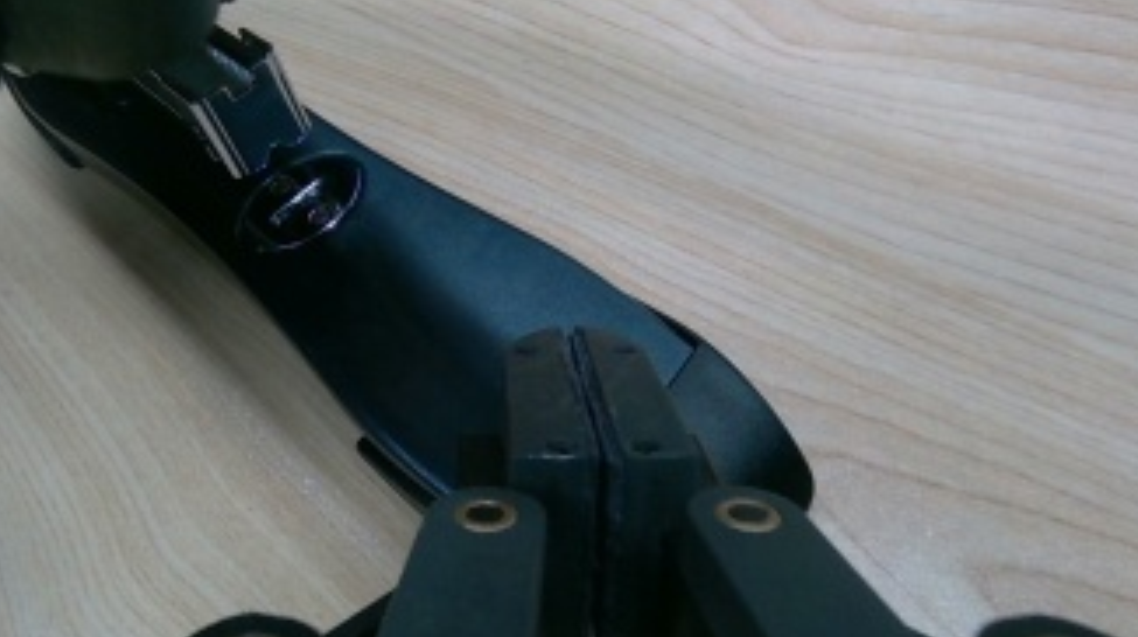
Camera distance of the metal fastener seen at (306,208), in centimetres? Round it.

about 15 centimetres

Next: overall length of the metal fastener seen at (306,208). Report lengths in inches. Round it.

about 1 inch

